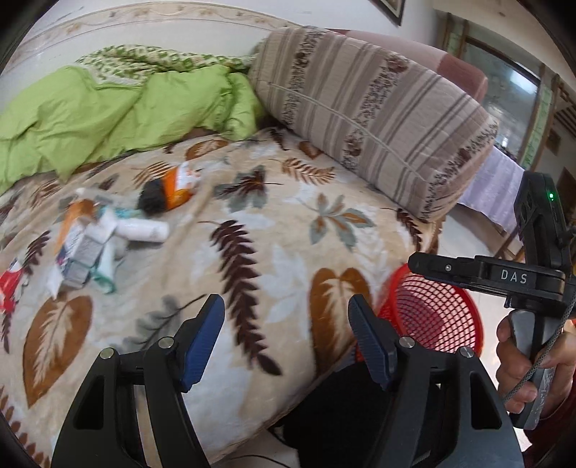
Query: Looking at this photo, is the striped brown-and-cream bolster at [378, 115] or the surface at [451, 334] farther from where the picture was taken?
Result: striped brown-and-cream bolster at [378, 115]
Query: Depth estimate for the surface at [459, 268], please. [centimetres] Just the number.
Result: 12.8
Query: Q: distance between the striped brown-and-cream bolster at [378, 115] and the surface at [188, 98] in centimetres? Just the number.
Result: 53.9
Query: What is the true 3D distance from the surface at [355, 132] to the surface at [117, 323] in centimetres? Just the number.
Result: 60.3
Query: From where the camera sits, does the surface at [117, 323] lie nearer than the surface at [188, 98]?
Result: Yes.
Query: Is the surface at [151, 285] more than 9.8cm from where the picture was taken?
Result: Yes.
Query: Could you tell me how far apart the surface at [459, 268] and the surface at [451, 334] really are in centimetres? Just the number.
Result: 30.3
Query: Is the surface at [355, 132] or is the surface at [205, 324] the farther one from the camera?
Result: surface at [355, 132]
